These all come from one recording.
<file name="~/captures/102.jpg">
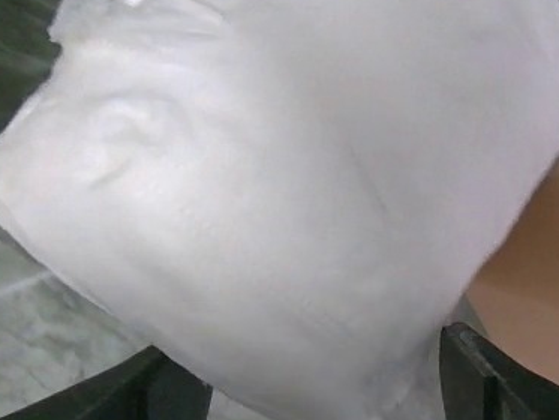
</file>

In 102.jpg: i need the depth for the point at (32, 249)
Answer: 10.5 centimeters
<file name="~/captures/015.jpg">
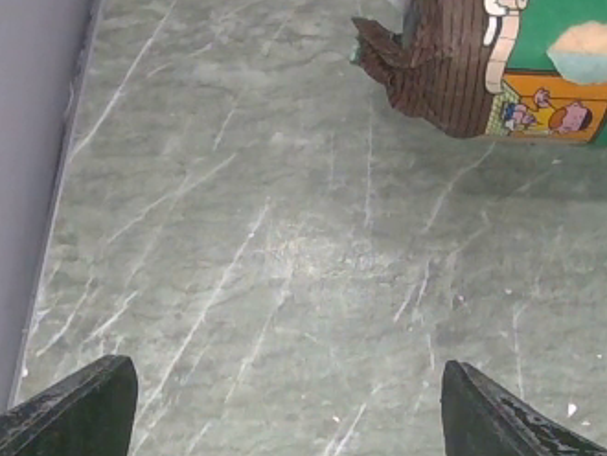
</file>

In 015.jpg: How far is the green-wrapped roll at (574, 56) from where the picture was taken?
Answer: 34.4 centimeters
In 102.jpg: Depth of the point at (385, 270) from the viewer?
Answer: 10.9 centimeters
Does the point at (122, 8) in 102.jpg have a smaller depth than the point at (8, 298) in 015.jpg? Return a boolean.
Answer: True
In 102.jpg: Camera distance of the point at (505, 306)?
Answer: 22.6 centimeters
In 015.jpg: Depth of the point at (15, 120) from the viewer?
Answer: 43.3 centimeters
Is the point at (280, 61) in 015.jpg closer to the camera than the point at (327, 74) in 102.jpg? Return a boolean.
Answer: False
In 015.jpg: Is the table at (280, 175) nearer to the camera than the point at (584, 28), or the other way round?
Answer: The point at (584, 28)
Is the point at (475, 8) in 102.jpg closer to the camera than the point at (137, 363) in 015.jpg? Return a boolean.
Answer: True
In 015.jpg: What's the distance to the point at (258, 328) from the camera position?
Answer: 41.0 centimeters
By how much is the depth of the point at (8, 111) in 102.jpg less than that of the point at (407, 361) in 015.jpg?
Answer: 21.2 centimeters
